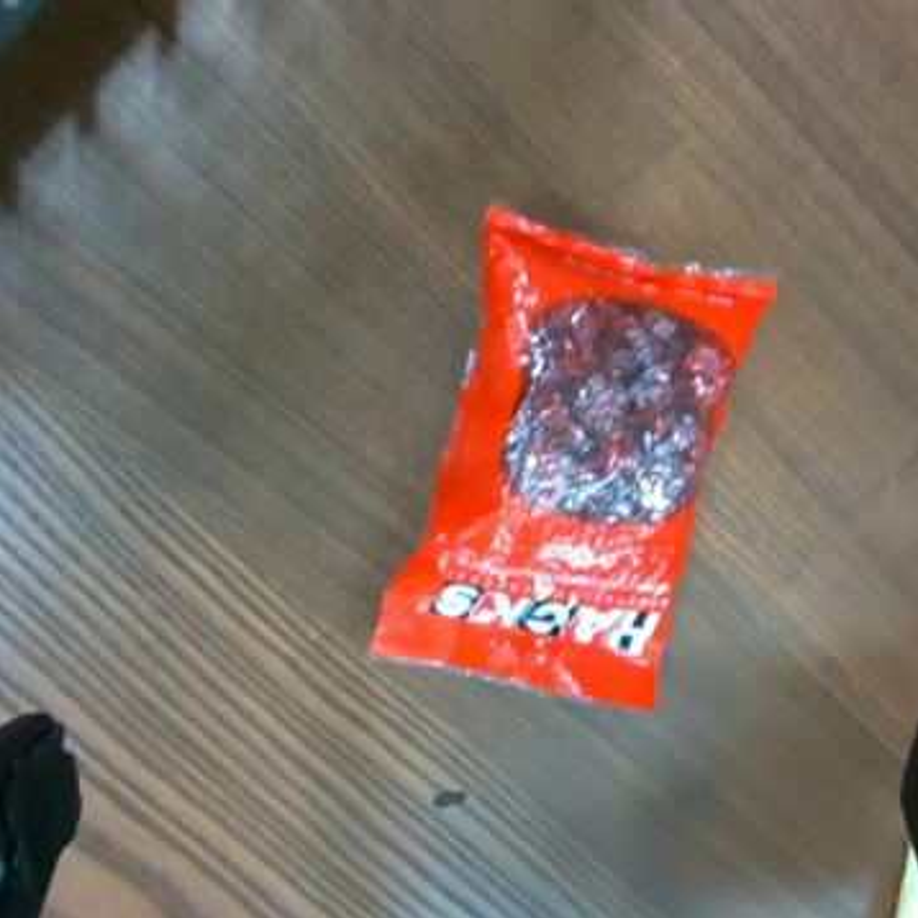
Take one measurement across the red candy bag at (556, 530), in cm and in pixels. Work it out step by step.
True size: about 16.0 cm
Edge pixels: (516, 681), (630, 255)
Apparent size = sqrt((630 - 516)^2 + (681 - 255)^2) = 441 px
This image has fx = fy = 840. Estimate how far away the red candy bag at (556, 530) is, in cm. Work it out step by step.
Depth = focal length * true size / apparent size = 840 * 16.0 / 441 = 30.5 cm
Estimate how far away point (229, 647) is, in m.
0.306
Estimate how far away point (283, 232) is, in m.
0.283
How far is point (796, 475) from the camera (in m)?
0.335
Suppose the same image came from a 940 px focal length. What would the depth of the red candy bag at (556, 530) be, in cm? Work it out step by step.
Depth = focal length * true size / apparent size = 940 * 16.0 / 441 = 34.1 cm
